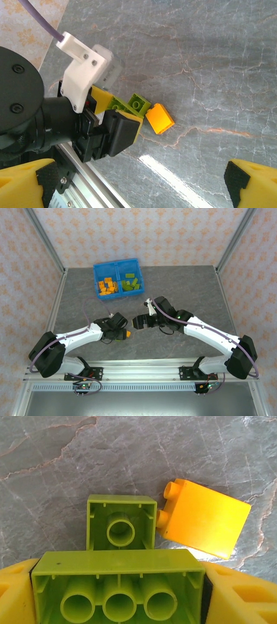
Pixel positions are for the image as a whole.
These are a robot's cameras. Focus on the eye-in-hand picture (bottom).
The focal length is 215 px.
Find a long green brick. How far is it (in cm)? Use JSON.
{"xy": [117, 565], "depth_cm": 7.8}
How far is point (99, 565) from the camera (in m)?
0.078
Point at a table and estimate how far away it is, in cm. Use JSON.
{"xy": [26, 444], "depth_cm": 11.2}
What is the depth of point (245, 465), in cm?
12.2
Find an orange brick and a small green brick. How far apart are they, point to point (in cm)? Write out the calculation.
Orange brick: pixel (205, 517), depth ≈ 10.8 cm
Small green brick: pixel (121, 523), depth ≈ 10.5 cm
Offset in the image plane ≈ 4.3 cm
Depth offset = 10.8 - 10.5 = 0.3 cm
Total distance = √(offset in the image plane² + depth offset²) = √(4.3² + 0.3²) = 4.3 cm
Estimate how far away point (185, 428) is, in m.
0.117
